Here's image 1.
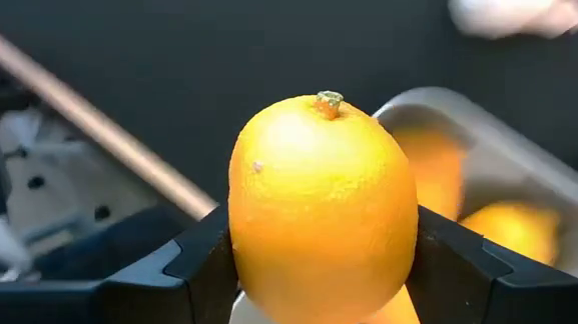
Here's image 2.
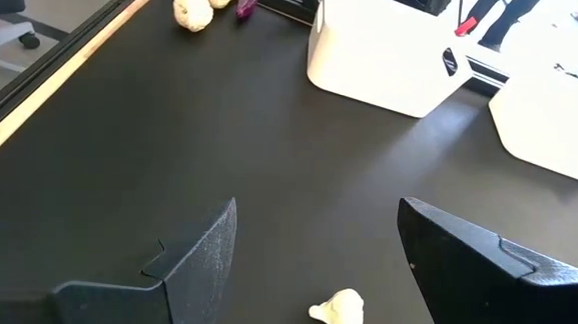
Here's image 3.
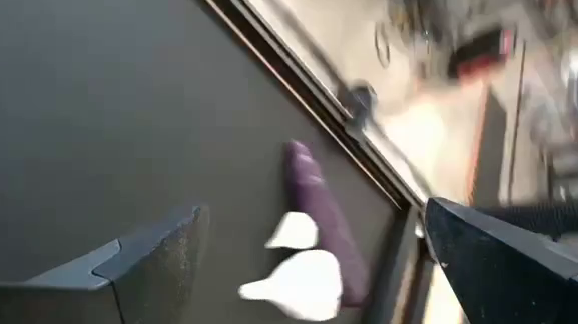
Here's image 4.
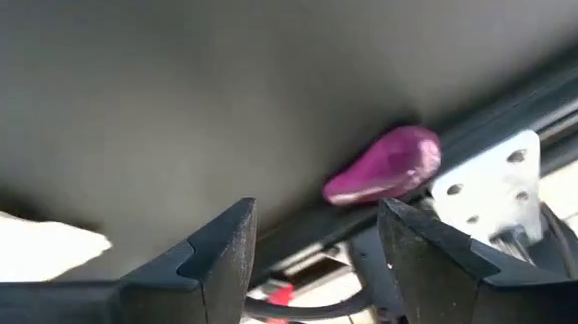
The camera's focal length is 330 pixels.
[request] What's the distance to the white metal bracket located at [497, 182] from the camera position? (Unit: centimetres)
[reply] Maybe 16.7 centimeters.
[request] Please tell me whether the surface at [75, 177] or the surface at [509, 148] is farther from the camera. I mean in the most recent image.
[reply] The surface at [509, 148] is the more distant one.
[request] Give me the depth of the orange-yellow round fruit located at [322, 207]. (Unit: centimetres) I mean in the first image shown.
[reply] Estimated at 7.1 centimeters.
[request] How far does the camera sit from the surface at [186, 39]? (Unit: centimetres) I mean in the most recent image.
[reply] I'd say 9.5 centimeters.
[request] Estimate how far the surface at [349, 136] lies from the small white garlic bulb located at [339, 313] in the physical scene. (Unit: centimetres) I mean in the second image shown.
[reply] Best guess: 20.7 centimeters.
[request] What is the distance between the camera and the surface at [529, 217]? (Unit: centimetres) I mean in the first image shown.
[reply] Its depth is about 15.5 centimeters.
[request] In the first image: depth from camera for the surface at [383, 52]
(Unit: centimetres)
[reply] Maybe 21.8 centimeters.
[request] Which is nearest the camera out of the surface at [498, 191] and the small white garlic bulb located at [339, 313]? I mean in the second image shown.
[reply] It looks like the small white garlic bulb located at [339, 313] is nearer.
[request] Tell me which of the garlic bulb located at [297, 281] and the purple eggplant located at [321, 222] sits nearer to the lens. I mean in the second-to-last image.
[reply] Looks like the garlic bulb.
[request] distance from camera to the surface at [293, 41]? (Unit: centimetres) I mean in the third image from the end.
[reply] I'd say 47.4 centimeters.
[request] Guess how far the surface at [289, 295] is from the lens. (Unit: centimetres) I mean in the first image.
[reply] Depth: 7.8 centimeters.
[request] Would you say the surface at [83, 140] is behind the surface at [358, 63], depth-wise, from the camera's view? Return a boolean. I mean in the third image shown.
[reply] false
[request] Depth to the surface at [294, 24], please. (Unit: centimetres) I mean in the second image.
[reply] 50.5 centimeters or so.
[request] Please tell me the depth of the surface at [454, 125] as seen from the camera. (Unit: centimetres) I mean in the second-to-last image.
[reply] Roughly 250.0 centimeters from the viewpoint.
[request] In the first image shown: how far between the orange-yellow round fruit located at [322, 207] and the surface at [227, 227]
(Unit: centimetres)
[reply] Somewhere around 2.6 centimeters.
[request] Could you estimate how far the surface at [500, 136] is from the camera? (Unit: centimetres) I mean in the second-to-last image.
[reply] 305.6 centimeters.
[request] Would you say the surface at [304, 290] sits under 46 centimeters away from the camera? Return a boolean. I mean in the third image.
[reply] true
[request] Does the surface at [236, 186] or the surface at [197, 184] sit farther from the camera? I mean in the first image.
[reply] The surface at [197, 184] lies farther out.
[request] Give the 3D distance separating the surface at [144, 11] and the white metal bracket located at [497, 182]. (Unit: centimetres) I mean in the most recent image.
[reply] Around 17.5 centimeters, point to point.
